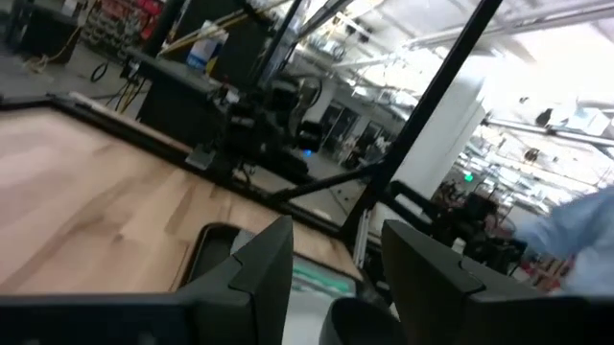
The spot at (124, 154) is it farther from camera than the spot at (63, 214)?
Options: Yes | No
Yes
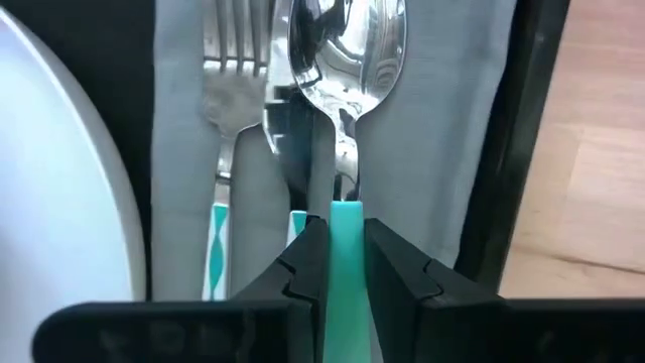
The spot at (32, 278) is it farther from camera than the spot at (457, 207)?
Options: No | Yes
Yes
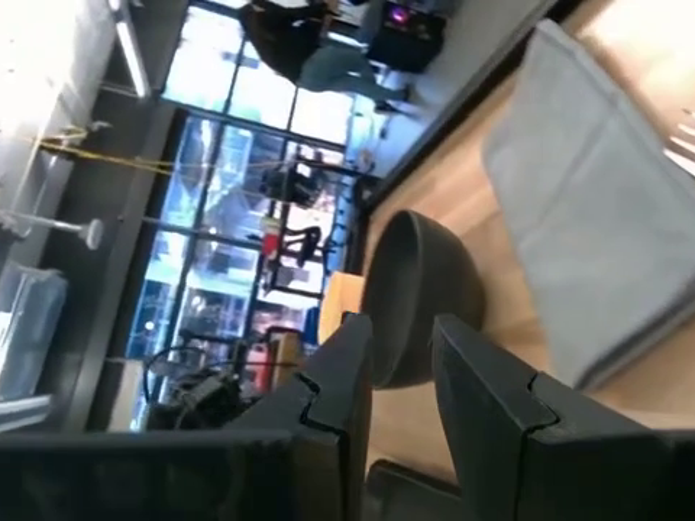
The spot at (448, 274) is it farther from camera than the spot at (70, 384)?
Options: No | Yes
No
